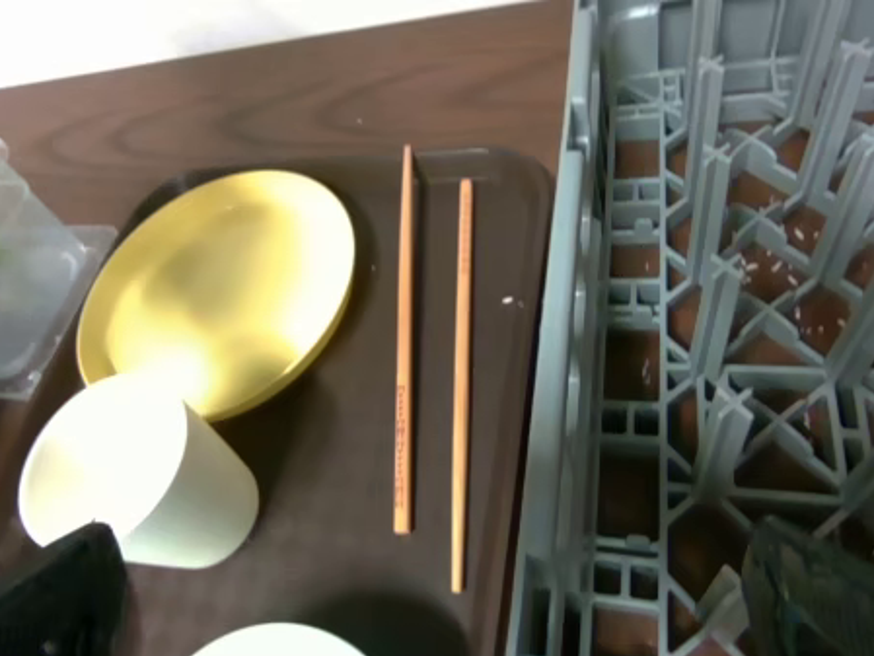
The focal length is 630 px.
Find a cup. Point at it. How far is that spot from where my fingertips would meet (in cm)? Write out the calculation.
Where the fingertips would meet: pixel (419, 578), depth ~ 9.5 cm
Cup: pixel (135, 468), depth ~ 25.5 cm
Ahead = object depth - fingertip depth = 25.5 - 9.5 = 16.0 cm
Right of the fingertips ~ -11.5 cm
Down from the fingertips ~ 1.4 cm
Distance = sqrt(ahead**2 + right**2 + down**2) = sqrt(16.0**2 + (-11.5)**2 + 1.4**2) = 19.8 cm
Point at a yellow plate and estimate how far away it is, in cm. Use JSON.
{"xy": [220, 289], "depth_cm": 40.3}
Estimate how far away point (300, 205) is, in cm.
40.4
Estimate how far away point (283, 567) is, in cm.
29.8
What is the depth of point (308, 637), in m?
0.231
